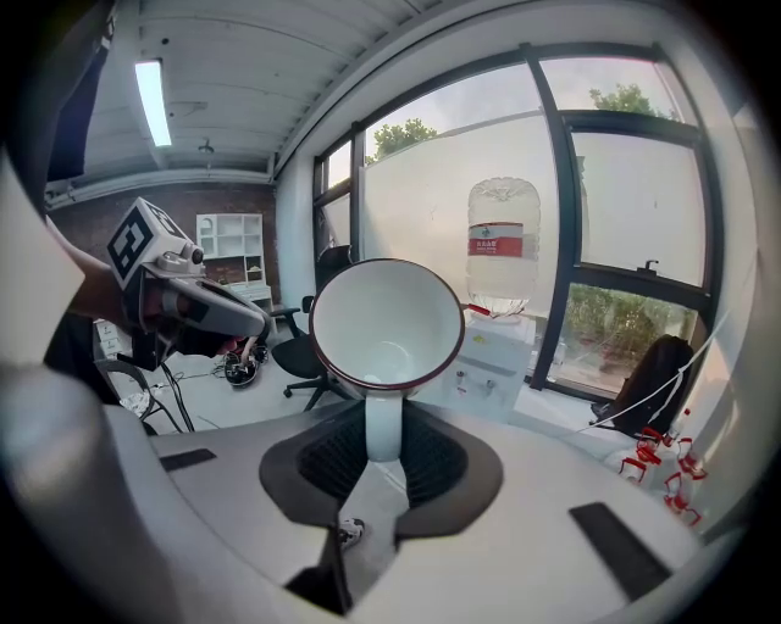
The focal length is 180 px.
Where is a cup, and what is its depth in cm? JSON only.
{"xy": [387, 322], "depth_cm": 11.2}
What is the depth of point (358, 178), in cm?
161.9
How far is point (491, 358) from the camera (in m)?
0.533
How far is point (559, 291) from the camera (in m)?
0.719
